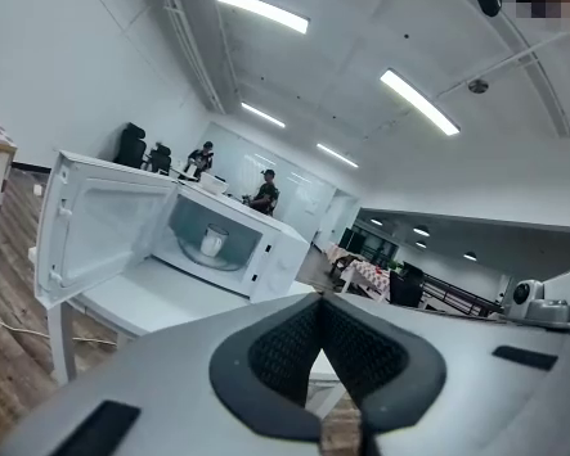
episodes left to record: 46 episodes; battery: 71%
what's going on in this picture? a gripper is facing a white microwave with a cup in it, in a big bright room with a couple of people in the background.
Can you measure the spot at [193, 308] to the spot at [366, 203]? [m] 5.64 m or so.
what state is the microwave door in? the microwave door is wide open.
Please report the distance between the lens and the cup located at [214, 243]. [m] It's 0.65 m away.
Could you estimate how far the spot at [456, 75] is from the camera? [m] Approximately 1.45 m.
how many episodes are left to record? there are 46 episodes left to record.
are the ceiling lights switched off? no, they're on.
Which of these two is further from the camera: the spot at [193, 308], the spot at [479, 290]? The spot at [479, 290], it's more distant.
